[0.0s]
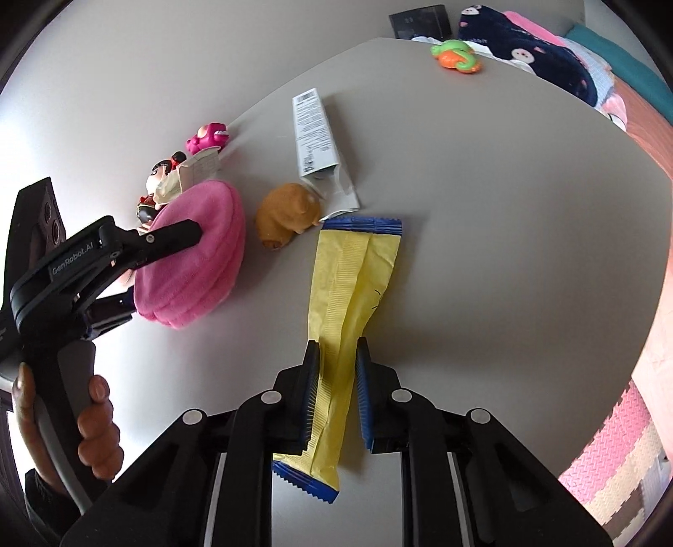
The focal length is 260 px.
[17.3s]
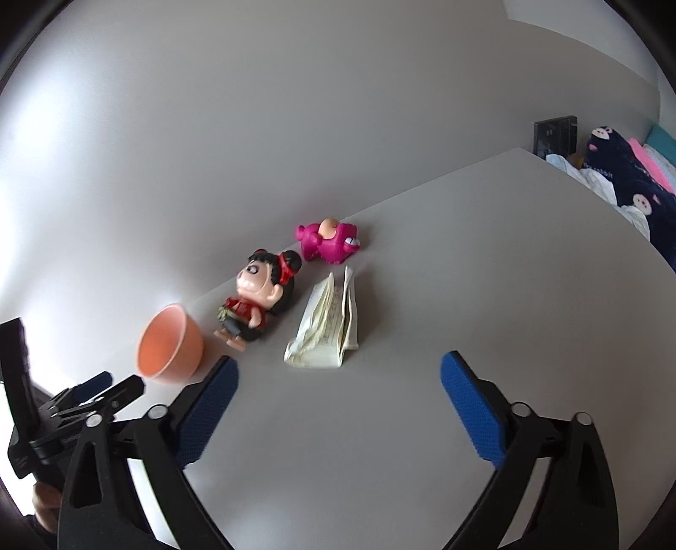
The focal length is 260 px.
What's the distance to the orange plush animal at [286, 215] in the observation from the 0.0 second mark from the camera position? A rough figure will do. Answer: 15 cm
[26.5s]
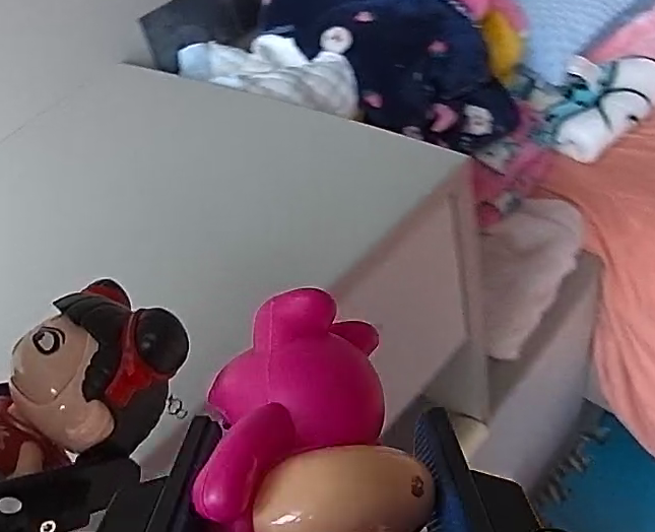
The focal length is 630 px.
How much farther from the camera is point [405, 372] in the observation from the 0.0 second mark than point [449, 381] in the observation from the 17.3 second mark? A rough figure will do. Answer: 2 cm
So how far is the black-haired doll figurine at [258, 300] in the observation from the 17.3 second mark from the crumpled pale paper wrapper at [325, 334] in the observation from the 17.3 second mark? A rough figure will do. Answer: 7 cm
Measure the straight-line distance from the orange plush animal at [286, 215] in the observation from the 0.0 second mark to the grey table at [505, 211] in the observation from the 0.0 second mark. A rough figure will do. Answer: 14 cm
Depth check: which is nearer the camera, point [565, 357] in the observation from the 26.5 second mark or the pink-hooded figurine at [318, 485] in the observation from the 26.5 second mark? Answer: the pink-hooded figurine at [318, 485] in the observation from the 26.5 second mark
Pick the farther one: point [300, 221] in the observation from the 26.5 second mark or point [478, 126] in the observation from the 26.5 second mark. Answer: point [478, 126] in the observation from the 26.5 second mark
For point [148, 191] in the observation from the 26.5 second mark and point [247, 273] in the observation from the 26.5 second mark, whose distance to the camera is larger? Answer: point [148, 191] in the observation from the 26.5 second mark
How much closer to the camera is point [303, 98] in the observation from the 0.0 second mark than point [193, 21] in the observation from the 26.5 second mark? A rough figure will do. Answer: 54 cm
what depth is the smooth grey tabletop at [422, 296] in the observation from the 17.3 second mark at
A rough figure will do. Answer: 20 cm
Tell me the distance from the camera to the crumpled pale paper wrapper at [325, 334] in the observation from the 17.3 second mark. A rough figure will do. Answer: 18 cm
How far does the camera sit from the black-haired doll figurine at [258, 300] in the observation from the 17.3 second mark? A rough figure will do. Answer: 21 cm
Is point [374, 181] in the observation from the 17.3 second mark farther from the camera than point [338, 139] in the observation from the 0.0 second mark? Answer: yep
